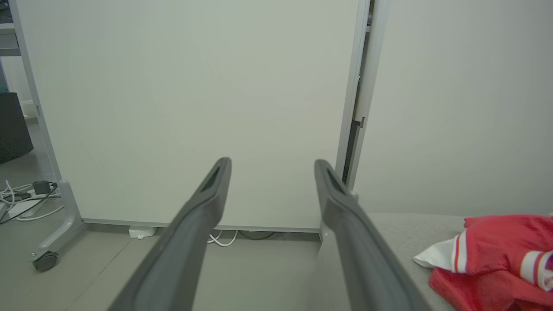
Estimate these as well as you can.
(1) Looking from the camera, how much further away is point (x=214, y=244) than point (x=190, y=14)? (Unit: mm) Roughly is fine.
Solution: 246 millimetres
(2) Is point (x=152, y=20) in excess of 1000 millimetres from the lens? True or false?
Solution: false
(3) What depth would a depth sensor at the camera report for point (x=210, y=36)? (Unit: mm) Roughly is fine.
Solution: 570 millimetres
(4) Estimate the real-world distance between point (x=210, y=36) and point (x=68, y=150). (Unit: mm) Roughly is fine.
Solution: 623 millimetres
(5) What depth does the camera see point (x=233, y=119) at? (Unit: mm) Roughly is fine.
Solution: 647 millimetres
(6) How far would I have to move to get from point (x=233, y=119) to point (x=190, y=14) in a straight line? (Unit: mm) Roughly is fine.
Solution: 297 millimetres
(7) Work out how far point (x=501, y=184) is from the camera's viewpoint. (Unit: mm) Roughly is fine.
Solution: 703 millimetres
